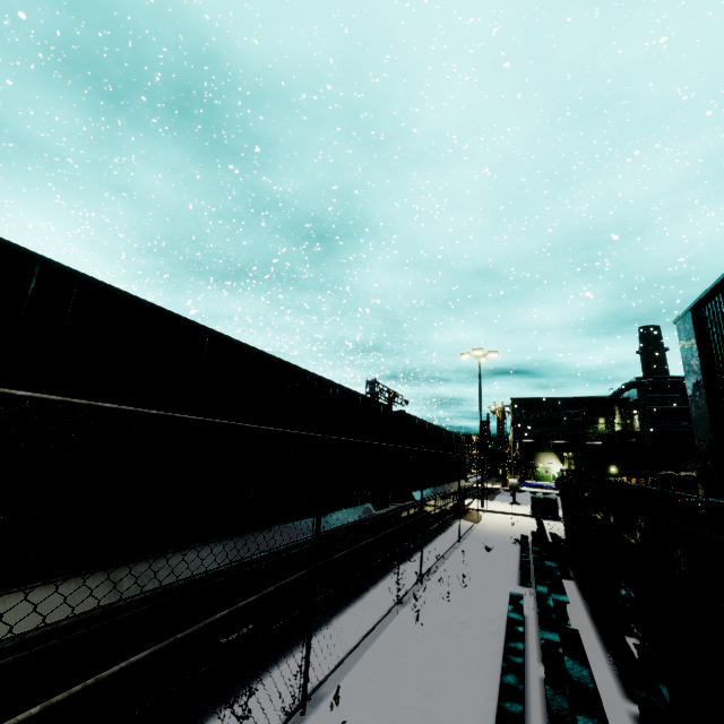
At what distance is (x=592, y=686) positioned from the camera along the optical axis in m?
3.77

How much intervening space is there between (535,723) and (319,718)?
2.49m

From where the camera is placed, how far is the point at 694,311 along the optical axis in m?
8.34

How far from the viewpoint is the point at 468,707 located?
14.4ft

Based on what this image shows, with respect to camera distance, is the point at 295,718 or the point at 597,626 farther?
the point at 597,626

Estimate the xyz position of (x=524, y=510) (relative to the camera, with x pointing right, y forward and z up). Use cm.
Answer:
(988, 2203, -905)

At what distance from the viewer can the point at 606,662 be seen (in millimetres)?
5617

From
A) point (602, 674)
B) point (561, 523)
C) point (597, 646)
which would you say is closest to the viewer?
point (602, 674)

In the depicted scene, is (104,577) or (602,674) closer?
(104,577)

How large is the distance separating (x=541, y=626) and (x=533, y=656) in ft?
1.53

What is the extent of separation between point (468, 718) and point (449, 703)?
309mm

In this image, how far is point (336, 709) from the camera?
422 cm

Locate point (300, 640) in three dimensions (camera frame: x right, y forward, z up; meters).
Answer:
(-0.91, 5.33, -4.11)

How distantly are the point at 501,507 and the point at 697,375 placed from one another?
57.0 feet

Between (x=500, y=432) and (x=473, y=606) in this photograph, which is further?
(x=500, y=432)

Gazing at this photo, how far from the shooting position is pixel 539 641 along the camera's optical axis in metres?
6.14

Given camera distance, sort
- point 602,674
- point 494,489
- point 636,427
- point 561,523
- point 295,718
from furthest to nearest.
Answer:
point 636,427
point 494,489
point 561,523
point 602,674
point 295,718

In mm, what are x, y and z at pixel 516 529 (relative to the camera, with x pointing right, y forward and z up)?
(6978, 16359, -7592)

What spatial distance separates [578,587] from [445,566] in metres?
3.27

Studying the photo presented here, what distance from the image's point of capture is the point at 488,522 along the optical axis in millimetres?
18062

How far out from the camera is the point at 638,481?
46.2 meters

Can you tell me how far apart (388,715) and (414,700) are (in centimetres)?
45

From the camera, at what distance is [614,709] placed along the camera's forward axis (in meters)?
4.51
